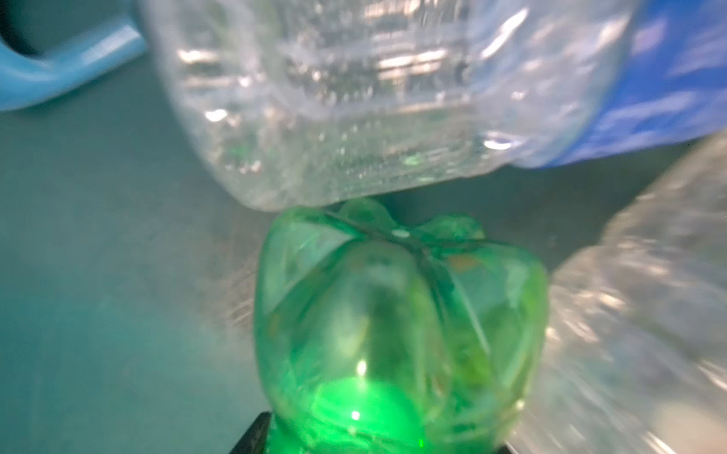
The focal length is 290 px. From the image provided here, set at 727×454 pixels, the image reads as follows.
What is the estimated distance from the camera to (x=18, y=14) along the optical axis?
100 millimetres

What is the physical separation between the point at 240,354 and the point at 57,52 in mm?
119

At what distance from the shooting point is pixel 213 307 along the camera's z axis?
116mm

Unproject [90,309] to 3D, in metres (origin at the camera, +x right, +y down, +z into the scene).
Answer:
(-0.113, 0.032, 0.116)

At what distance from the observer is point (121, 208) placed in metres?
0.110

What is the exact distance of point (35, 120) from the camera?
0.344 ft

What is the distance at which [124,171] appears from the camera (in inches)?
4.25

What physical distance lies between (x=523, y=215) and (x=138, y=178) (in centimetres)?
14.6

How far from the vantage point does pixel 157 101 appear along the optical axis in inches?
4.12

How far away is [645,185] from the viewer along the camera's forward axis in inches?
4.40

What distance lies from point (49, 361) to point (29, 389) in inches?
0.75

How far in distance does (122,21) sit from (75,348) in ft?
0.396

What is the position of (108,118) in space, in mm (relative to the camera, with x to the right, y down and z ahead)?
(-91, -36, 105)

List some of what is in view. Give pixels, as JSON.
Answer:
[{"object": "clear blue-labelled bottle", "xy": [377, 82]}, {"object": "green bottle", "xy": [398, 328]}]

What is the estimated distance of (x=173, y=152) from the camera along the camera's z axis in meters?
0.107
